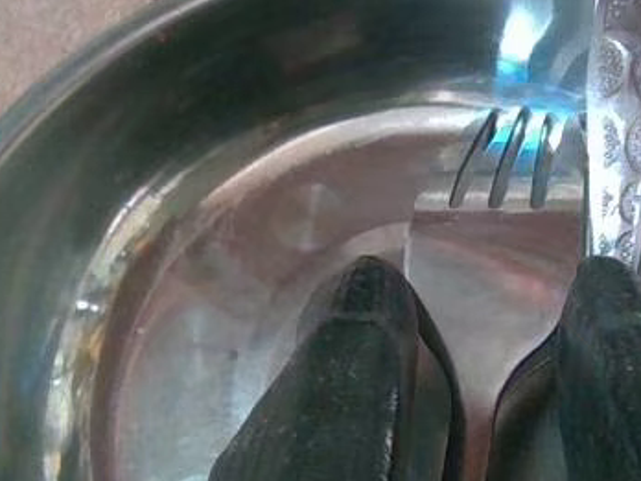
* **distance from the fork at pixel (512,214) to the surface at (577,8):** 3.9 centimeters
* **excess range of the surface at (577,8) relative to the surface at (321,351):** 5.5 centimeters
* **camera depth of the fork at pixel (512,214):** 12.5 centimeters
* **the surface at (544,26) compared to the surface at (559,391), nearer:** the surface at (559,391)
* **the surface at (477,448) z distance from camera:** 9.5 centimeters
